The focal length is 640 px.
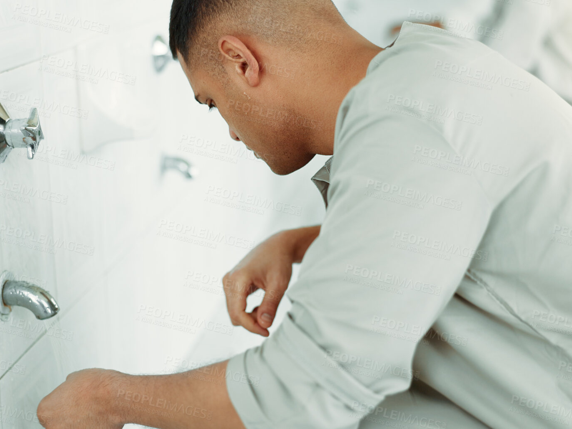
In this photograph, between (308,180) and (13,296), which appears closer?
(13,296)

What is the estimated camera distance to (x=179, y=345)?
1525 millimetres

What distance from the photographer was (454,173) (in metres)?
0.59

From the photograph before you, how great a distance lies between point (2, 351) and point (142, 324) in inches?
19.2

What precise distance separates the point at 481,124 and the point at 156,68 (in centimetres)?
76

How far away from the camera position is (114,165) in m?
1.08

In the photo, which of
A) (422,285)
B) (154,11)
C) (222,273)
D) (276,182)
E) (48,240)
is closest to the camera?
(422,285)

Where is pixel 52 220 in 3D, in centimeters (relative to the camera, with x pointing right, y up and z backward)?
(-34, -1, -91)

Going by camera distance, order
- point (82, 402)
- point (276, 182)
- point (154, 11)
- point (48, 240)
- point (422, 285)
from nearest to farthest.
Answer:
point (422, 285) < point (82, 402) < point (48, 240) < point (154, 11) < point (276, 182)

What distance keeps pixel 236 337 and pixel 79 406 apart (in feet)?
3.31

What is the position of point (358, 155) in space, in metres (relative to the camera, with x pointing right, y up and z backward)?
(0.07, 0.06, -0.63)

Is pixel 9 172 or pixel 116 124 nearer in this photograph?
pixel 9 172

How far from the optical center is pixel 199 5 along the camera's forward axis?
85 centimetres

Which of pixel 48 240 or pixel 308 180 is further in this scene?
pixel 308 180

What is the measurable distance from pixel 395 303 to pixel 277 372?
14 centimetres

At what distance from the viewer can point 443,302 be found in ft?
2.03

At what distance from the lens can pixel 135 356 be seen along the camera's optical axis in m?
1.30

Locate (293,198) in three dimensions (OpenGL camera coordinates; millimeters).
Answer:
(29, 64, -2505)

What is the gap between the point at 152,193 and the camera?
1.26 metres

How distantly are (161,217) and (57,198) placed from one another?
0.41 meters

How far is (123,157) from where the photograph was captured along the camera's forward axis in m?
1.11

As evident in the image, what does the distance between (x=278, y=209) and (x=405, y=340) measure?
180cm

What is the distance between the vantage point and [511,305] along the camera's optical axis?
0.70 metres
